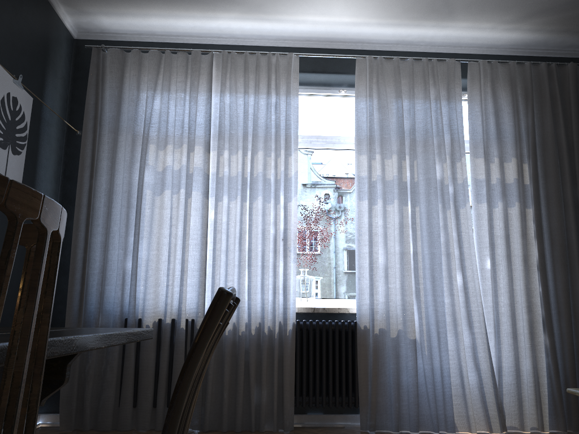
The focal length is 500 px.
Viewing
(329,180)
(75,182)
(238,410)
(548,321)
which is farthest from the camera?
(329,180)

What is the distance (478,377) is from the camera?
3.46 meters

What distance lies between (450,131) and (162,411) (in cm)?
290

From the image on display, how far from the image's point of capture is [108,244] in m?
3.60

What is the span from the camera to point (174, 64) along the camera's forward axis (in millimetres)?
3886

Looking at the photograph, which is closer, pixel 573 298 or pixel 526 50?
pixel 573 298

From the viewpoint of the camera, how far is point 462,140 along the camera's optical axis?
3.87m

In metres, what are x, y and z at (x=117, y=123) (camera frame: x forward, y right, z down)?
(3.76, -1.29, -0.76)

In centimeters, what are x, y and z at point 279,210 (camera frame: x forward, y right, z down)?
(363, -8, -11)

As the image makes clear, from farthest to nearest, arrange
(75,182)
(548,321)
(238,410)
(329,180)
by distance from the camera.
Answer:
1. (329,180)
2. (75,182)
3. (548,321)
4. (238,410)

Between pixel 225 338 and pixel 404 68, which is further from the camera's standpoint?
pixel 404 68

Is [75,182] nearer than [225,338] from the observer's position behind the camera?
No

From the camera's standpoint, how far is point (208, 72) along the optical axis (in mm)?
3852

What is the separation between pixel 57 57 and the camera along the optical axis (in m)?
3.73

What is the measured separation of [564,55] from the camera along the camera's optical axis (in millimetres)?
4212

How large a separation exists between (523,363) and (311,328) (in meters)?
1.50

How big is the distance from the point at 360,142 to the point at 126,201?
5.85ft

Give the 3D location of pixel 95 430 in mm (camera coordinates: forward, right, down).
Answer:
(3354, -1295, 1378)

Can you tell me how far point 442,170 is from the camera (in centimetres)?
374

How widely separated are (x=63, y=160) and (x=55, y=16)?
1.05 m

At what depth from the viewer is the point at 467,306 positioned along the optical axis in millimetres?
3551

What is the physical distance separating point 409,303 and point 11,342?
3282 millimetres

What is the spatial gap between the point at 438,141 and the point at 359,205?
79 centimetres
